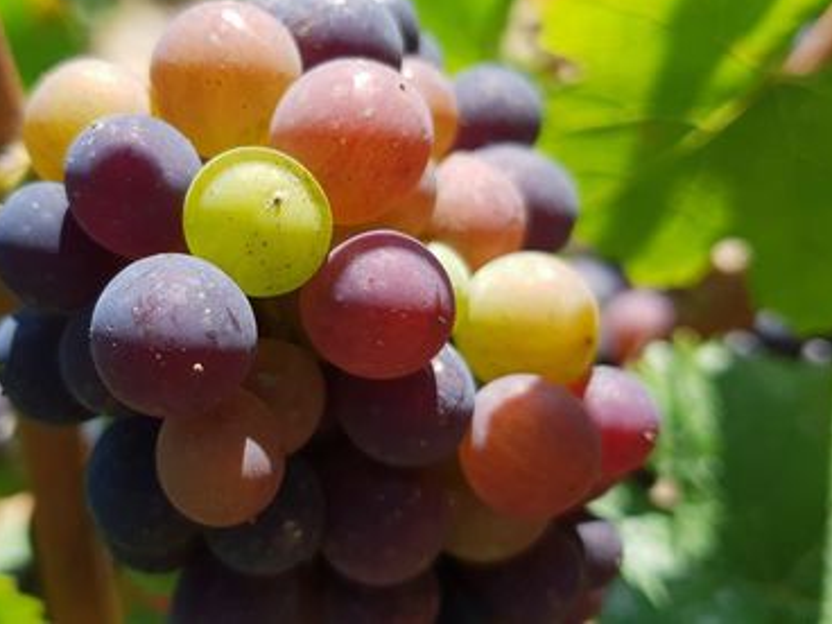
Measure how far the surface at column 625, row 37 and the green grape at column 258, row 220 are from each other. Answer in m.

0.094 m

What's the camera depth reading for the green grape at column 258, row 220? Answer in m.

That's 0.183 m.

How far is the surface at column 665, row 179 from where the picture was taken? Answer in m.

Depth: 0.269 m.

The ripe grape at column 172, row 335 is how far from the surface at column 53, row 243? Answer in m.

Somewhere around 0.023 m.

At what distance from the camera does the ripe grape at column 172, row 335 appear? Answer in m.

0.178 m or so.

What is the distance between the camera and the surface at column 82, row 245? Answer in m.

Roughly 0.197 m from the viewpoint.

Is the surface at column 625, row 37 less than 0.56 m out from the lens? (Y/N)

Y

